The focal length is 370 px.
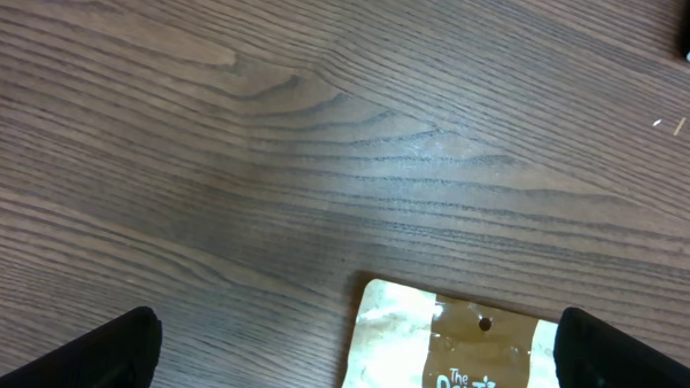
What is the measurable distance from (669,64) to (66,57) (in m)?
0.39

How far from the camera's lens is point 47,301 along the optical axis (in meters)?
0.23

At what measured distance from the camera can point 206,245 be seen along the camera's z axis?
0.777ft

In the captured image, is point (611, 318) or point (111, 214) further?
point (611, 318)

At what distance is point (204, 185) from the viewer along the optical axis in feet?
0.77

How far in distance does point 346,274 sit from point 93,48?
0.683 ft

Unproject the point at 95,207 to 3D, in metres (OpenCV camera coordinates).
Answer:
(-0.153, 0.008, 0.231)

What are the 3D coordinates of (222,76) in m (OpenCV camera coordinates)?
(-0.076, -0.073, 0.232)

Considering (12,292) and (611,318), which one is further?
(611,318)

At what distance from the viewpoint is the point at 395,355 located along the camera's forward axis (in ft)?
0.82

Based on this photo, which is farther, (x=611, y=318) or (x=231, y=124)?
(x=611, y=318)

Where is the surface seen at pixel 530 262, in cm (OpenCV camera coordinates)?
(12.8, 4.7, 25.1)

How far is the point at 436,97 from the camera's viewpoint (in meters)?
0.24

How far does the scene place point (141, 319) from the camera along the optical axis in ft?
0.29

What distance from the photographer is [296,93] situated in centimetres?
23.6

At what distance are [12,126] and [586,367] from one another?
301 millimetres

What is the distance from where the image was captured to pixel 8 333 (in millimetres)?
233

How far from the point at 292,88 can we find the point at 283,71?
12mm

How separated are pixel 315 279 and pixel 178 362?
0.337 ft

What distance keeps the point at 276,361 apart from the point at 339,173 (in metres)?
0.13

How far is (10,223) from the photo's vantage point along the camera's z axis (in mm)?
229
